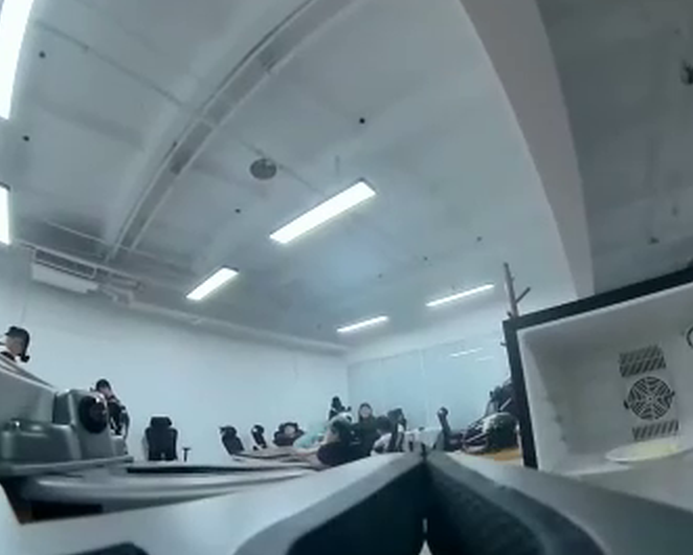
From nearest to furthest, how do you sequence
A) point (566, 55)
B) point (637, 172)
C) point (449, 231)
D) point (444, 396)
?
point (566, 55)
point (637, 172)
point (449, 231)
point (444, 396)

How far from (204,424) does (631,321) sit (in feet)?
18.529

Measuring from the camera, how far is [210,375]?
5.147m

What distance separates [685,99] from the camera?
1.657 metres

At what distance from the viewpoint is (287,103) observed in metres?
2.566

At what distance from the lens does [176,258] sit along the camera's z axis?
4.741 metres

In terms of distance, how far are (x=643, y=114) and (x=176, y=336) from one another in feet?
22.534

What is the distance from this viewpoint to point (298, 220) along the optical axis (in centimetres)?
287.1

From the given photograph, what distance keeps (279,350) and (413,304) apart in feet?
8.569

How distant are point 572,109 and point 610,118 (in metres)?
0.424

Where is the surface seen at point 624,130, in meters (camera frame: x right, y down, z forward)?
(2.606, -1.533, 2.186)

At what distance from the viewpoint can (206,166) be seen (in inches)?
124.92

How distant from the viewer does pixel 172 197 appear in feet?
11.713

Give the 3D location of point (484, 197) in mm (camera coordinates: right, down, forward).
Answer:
(1609, -983, 3477)

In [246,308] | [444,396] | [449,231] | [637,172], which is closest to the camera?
[637,172]

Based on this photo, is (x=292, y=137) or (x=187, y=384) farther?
(x=187, y=384)

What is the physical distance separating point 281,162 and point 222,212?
3.705ft

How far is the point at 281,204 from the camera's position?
12.264 ft

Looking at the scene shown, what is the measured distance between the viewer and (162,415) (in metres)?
4.501

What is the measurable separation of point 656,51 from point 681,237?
3.192 m

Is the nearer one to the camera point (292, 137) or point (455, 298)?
point (292, 137)

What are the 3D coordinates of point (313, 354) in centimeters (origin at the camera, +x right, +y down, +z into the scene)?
(-66.6, 146.5, 602.8)

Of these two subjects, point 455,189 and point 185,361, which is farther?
point 185,361
